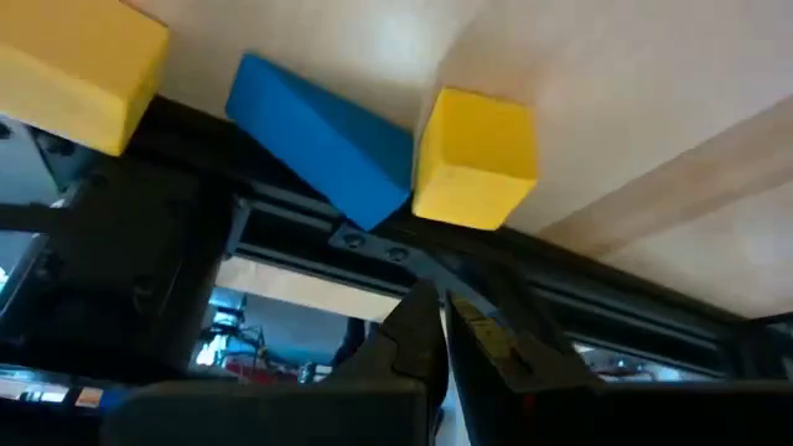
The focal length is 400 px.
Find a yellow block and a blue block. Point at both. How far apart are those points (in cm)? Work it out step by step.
Yellow block: pixel (473, 159), depth: about 11.4 cm
Blue block: pixel (325, 139), depth: about 12.6 cm
Gap across the image: about 4.5 cm
Depth gap = 12.6 - 11.4 = 1.2 cm
Straight-line distance = sqrt(gap across the image^2 + depth gap^2) = sqrt(4.5^2 + 1.2^2) = 4.7 cm
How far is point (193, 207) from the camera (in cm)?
12.3
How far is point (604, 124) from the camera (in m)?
0.129
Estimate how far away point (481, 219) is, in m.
0.133
